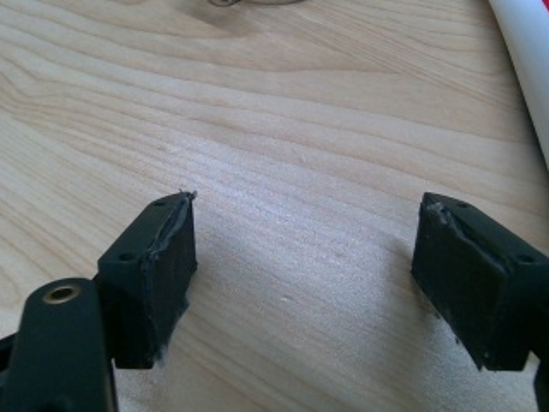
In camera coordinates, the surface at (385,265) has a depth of 10.7 centimeters.
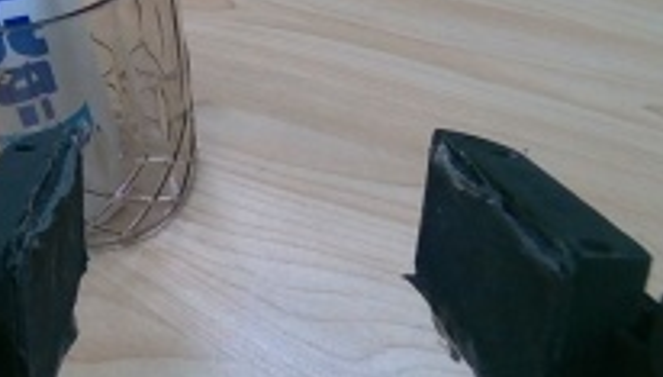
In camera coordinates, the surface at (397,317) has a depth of 22.5 centimeters.
